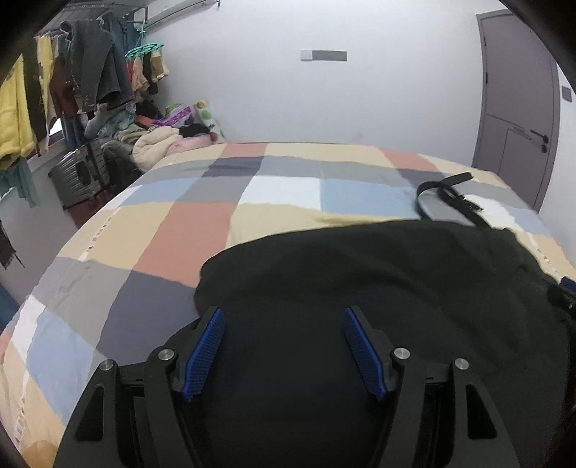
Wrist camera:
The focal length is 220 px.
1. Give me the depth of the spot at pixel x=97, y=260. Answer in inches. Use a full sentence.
Seen from the camera, the spot at pixel x=97, y=260 lies at a depth of 14.7 inches.
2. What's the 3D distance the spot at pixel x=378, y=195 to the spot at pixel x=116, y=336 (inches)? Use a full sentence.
In the real scene, the spot at pixel x=378, y=195 and the spot at pixel x=116, y=336 are separated by 23.7 inches, point to point.
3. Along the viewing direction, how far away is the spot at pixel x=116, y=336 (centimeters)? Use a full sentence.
In camera coordinates, the spot at pixel x=116, y=336 has a depth of 23.9 centimeters.
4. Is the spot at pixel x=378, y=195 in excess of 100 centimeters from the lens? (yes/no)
no
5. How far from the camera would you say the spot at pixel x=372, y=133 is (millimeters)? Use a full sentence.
The distance between the lens and the spot at pixel x=372, y=133 is 1489 millimeters.
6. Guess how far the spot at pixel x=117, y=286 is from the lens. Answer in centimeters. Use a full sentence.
Seen from the camera, the spot at pixel x=117, y=286 lies at a depth of 31.2 centimeters.
